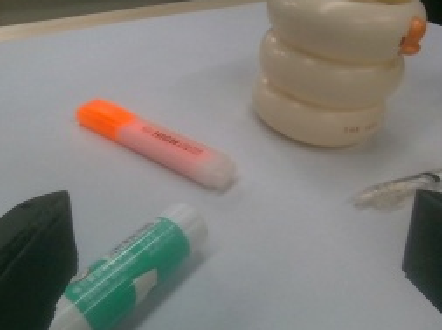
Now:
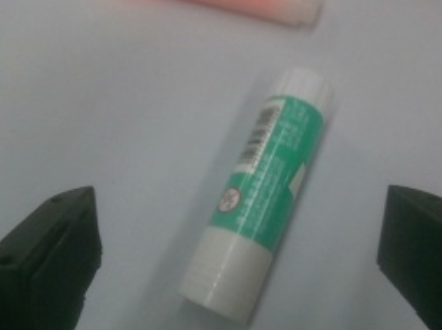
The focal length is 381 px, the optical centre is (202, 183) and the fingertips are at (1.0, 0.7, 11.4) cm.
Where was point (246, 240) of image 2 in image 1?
[78, 313]
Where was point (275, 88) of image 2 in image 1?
[161, 212]
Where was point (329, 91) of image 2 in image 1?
[201, 226]
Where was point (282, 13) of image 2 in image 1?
[199, 175]
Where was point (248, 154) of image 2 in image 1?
[115, 249]
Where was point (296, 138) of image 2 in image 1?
[155, 247]
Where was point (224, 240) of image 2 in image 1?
[62, 304]
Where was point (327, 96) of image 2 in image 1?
[199, 229]
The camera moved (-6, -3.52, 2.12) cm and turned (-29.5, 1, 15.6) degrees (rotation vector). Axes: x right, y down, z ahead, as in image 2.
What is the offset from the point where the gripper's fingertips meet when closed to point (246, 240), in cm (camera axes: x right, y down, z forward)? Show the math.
In image 1: (78, 313)
Lens distortion: small
Without the rotation = (78, 313) rotated by (29.5, -1, -15.6) degrees = (89, 142)
Disparity in x = 89 - 246 = -157 px
Pixels from centre = 89 - 202 = -113 px
Depth = (focal length * move right - pixels from centre * move ahead) / disparity = (381 * (-6) - (-113) * 2.12) / (-157) = (-2286 - (-239.56)) / (-157) = -2046.44 / (-157) = 13.0 cm
Right of the camera = (x - centre x) * depth / focal length = (246 - 202) * 13.0 / 381 = 1.5 cm
Down from the camera = (y - centre y) * depth / focal length = (240 - 183) * 13.0 / 381 = 1.9 cm
From the fingertips = (right, down, depth) - fingertips = (1.5, 1.9, 13.0) - (1.0, 0.7, 11.4) = (0.5, 1.2, 1.6) cm
Is that point where the fingertips would close? maybe
